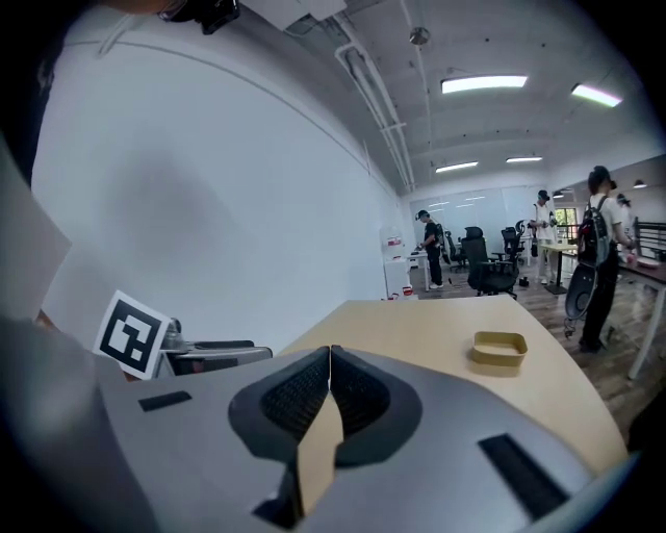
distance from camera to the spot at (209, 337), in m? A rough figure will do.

~0.37 m

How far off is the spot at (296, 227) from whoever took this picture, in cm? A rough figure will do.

~73 cm

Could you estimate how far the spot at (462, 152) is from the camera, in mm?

~2995 mm

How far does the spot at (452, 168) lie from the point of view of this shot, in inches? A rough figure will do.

~116 in

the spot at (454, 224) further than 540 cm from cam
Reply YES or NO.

NO

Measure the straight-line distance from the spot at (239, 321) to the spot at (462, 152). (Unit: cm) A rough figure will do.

~567 cm

